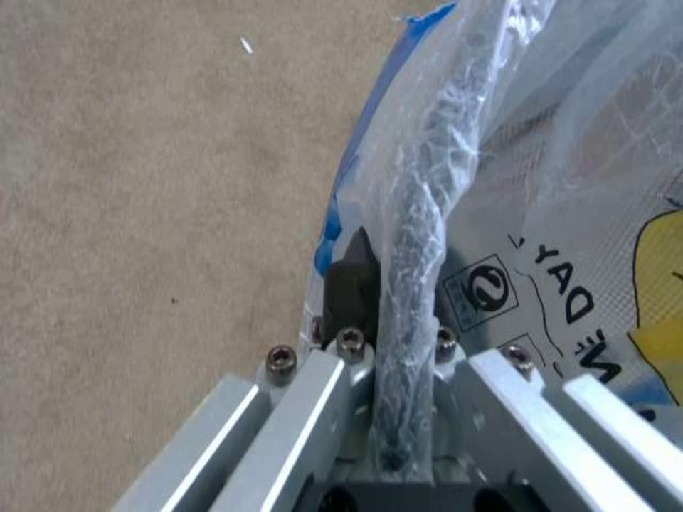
Question: What's the depth of the point at column 117, row 354 in this frame? Roughly is fine.
Answer: 15 inches

Question: What's the depth to the point at column 87, row 316? Roughly is fine.
Answer: 15 inches

Question: Compare the depth of the point at column 633, row 193 and the point at column 35, row 92. Which is farther?
Answer: The point at column 35, row 92

Question: Where along the depth axis is the point at column 406, row 149, counting from the camera? Roughly is fine.
Answer: 4 inches

